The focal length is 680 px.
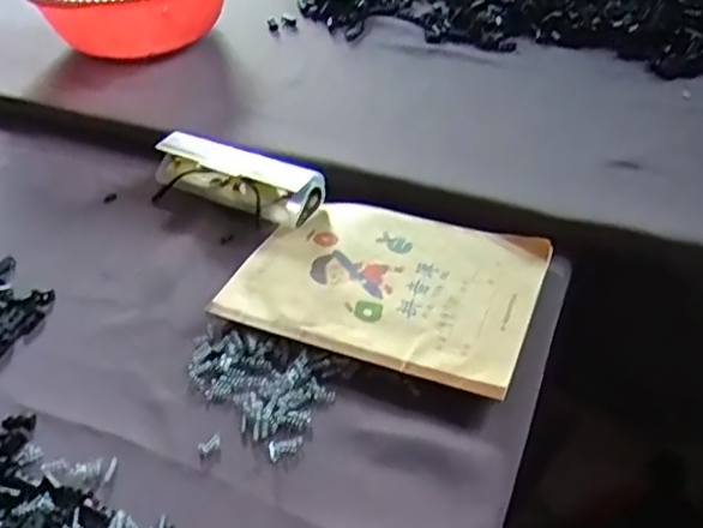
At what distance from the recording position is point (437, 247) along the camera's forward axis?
0.50 meters

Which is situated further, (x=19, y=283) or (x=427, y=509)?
(x=19, y=283)

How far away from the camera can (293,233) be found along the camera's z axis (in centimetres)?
52.8

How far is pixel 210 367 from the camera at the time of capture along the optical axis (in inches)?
17.44

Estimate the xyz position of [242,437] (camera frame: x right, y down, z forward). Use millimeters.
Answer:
(-65, 104, 406)

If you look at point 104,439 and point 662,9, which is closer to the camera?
point 104,439

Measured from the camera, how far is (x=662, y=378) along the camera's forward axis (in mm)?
625

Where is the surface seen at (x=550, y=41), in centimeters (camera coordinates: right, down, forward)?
(21.7, -24.3, 73.9)

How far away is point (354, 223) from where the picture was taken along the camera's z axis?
52.8cm

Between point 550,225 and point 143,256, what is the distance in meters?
0.32

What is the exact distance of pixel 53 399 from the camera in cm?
43.4

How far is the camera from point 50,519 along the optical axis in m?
0.37

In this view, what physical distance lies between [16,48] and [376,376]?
70.8 cm

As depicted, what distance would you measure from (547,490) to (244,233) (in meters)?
0.49

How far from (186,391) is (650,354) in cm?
41.3

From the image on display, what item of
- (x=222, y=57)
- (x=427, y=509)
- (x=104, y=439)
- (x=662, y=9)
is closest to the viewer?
(x=427, y=509)

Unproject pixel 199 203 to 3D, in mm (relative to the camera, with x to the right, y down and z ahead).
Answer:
(-131, -52, 584)

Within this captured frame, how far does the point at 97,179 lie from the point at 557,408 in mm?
518

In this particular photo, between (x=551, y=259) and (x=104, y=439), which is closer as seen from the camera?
(x=104, y=439)

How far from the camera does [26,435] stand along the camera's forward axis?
41.0 centimetres

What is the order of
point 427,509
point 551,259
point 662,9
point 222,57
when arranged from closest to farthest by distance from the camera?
1. point 427,509
2. point 551,259
3. point 662,9
4. point 222,57

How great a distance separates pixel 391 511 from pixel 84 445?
0.19 m

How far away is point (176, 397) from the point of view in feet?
1.42
